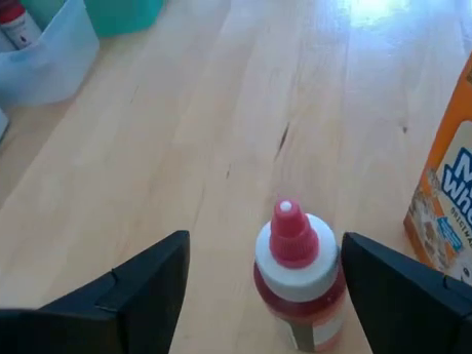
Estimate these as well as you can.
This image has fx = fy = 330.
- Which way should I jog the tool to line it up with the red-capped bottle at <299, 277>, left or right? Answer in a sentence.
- The answer is right.
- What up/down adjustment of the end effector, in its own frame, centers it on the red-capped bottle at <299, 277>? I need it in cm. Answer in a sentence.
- Shift 0.6 cm down to line up.
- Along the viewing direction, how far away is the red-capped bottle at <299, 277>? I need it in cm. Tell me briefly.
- Approximately 10.3 cm.
